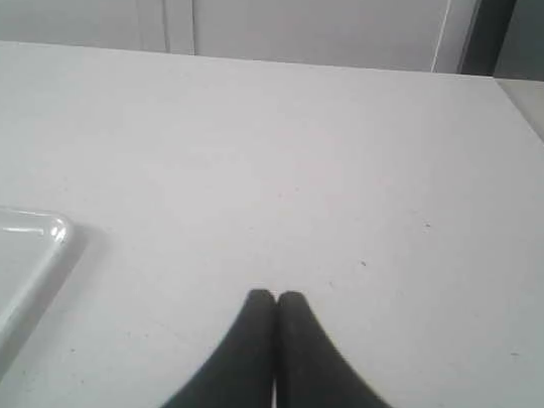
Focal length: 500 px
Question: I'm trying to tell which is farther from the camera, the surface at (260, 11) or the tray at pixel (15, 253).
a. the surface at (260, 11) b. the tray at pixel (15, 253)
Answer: a

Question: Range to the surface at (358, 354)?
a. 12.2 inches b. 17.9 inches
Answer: a

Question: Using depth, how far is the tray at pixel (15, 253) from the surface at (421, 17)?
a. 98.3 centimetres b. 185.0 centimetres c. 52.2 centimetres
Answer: a

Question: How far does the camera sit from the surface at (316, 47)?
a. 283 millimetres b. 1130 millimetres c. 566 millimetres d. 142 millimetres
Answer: b

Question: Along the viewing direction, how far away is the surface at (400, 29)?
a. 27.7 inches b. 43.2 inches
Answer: b

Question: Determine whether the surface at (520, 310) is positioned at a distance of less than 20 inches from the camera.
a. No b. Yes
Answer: b

